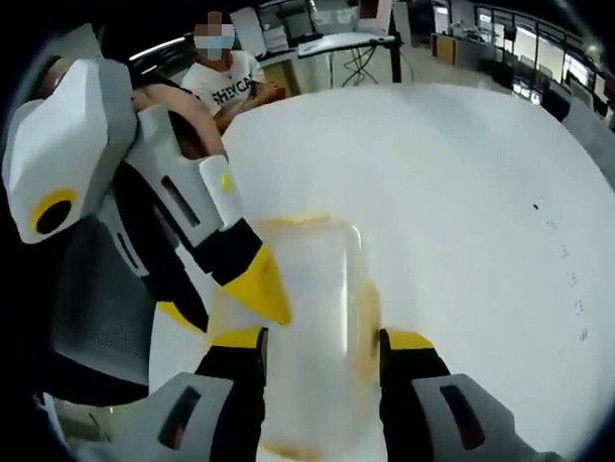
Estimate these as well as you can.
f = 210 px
Operator: Can you tell how far the spot at (455, 179) is from the camera?
Robot: About 10in.
Operator: Can you tell how far the spot at (284, 257) is from the camera?
Robot: About 10in.
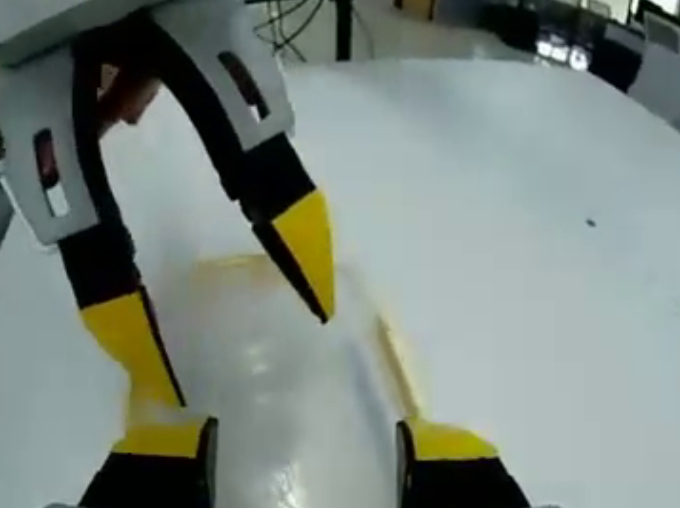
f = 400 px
Operator: Can you tell how far the spot at (621, 139) is from the camera?
Robot: About 22in.
Operator: Can you tell how far the spot at (25, 311) is from the camera?
Robot: About 10in.
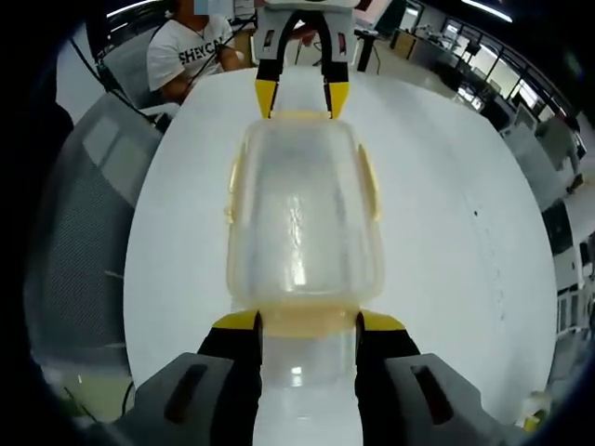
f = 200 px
Operator: Can you tell how far the spot at (286, 325) is from the camera?
Robot: About 5in.
Operator: Can you tell how far the spot at (297, 331) is from the camera?
Robot: About 5in.
